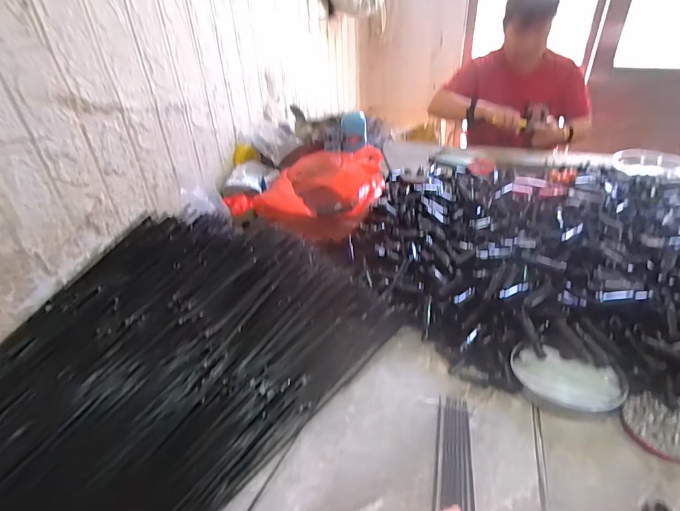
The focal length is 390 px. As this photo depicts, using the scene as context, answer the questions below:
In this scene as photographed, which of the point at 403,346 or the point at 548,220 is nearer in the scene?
the point at 403,346

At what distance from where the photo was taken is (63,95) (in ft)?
1.79

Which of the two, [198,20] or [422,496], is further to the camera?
[198,20]

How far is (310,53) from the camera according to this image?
48.70 inches

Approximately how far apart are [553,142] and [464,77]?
367mm

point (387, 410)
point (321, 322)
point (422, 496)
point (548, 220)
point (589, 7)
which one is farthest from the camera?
point (589, 7)

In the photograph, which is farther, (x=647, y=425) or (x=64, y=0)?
(x=64, y=0)

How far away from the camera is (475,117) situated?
50.21 inches

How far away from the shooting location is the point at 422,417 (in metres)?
0.49

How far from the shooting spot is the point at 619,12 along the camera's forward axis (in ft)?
5.01

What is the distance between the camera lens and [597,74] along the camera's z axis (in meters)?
1.64

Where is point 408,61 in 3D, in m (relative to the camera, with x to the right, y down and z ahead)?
(0.312, -0.881, 1.737)

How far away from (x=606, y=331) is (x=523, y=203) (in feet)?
0.98

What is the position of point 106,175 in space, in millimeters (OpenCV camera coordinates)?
(-374, -129, 632)

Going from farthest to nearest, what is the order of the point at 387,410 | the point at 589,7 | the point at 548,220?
the point at 589,7 → the point at 548,220 → the point at 387,410

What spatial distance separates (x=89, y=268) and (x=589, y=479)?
28.87 inches

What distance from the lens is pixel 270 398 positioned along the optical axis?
481mm

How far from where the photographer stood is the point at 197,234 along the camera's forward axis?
2.280ft

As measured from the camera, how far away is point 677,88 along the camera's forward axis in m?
1.62

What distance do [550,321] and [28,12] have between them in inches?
31.40

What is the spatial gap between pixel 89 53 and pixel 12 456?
0.53 m

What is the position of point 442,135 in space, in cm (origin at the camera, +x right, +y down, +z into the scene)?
(42.1, -49.0, 156.6)

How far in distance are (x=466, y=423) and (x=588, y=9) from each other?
1856mm
